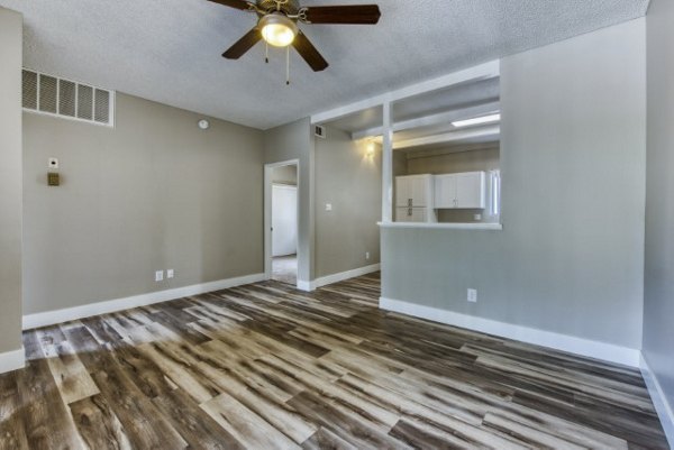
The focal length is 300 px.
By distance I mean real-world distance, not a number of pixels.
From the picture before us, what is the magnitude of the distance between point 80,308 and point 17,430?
210 cm

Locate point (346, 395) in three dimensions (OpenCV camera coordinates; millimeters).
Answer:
(62, 1112, 1960)

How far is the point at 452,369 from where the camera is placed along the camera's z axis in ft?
7.47

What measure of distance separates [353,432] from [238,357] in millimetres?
1254

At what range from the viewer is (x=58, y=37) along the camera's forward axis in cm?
251

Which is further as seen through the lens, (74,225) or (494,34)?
(74,225)

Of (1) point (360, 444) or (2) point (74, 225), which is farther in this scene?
(2) point (74, 225)

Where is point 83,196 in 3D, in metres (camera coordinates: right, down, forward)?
(-2.85, -0.32, 3.38)

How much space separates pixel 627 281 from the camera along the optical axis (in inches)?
91.0

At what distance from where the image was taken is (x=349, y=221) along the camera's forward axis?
17.8ft

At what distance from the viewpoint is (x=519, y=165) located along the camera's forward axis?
2.79 m

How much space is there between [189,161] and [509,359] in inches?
174

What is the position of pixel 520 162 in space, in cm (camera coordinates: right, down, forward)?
(170, -58, 278)

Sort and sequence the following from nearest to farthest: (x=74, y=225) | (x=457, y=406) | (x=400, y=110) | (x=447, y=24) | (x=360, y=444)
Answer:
1. (x=360, y=444)
2. (x=457, y=406)
3. (x=447, y=24)
4. (x=74, y=225)
5. (x=400, y=110)

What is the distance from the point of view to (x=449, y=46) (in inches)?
105

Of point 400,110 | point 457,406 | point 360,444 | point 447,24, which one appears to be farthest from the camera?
point 400,110

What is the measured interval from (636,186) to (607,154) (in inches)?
12.5

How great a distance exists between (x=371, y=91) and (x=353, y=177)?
2.01 m

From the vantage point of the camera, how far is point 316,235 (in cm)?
474

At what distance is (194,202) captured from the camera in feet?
14.2

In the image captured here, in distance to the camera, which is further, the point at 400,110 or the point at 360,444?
the point at 400,110

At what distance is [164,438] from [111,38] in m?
3.00

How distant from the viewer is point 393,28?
240 cm
